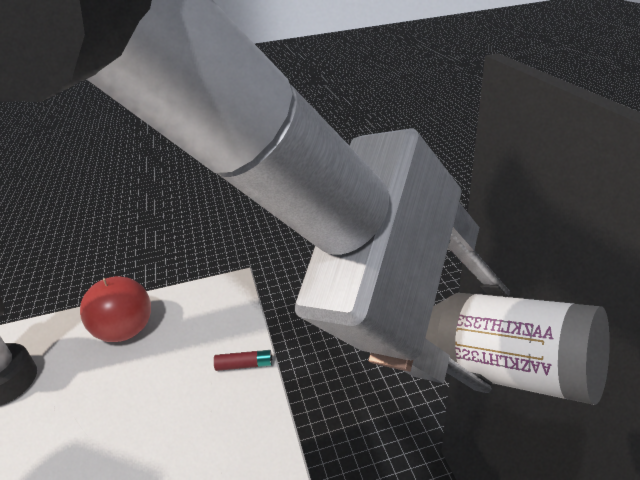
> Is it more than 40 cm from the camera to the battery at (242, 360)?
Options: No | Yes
Yes
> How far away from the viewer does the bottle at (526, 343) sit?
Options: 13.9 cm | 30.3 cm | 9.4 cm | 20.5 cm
30.3 cm
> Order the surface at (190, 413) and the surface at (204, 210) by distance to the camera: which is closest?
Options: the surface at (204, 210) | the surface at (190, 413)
the surface at (190, 413)
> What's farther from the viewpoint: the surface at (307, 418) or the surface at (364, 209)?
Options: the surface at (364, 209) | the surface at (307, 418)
the surface at (307, 418)
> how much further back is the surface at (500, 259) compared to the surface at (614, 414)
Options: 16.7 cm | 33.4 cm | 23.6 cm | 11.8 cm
16.7 cm
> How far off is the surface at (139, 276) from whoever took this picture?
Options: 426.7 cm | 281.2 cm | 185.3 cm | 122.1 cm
185.3 cm
